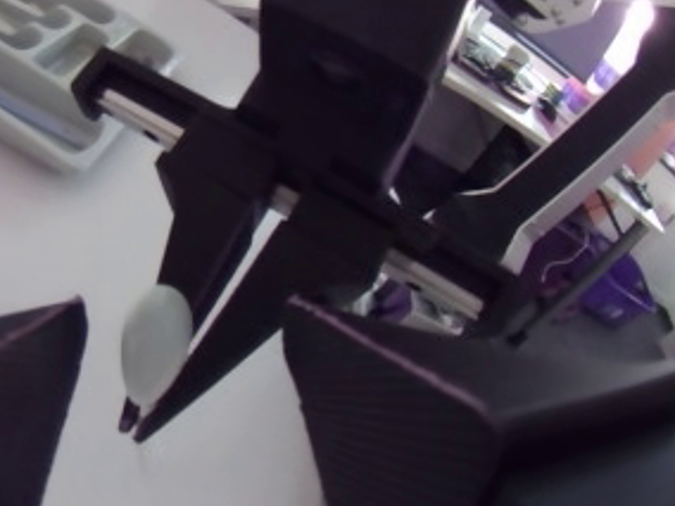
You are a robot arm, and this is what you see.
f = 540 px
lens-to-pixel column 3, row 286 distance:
33.4 cm
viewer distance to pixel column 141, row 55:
59.6 cm
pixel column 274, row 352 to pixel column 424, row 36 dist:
37.0 cm
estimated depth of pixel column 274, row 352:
44.8 cm
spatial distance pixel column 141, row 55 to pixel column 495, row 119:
197.6 cm
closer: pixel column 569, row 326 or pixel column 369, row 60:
pixel column 369, row 60
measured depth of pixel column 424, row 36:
11.0 cm
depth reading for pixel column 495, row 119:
229.3 cm
